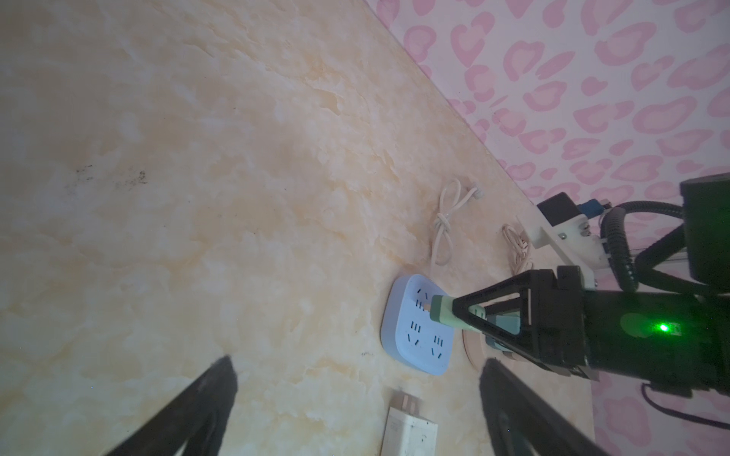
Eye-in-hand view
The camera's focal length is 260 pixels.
The pale green plug @ (444,314) appears at a camera distance of twenty-seven centimetres.
The white square adapter @ (411,430) appears at a camera distance of twenty-seven centimetres.
Point (217,283) appears at a camera distance of twenty-two centimetres.
Point (52,222) appears at a camera distance of eighteen centimetres.
Point (115,276) appears at a camera distance of nineteen centimetres.
Point (172,219) appears at a camera distance of twenty-one centimetres.
A straight line from point (52,222) to the pale green plug @ (444,314) would be thirty-three centimetres long.
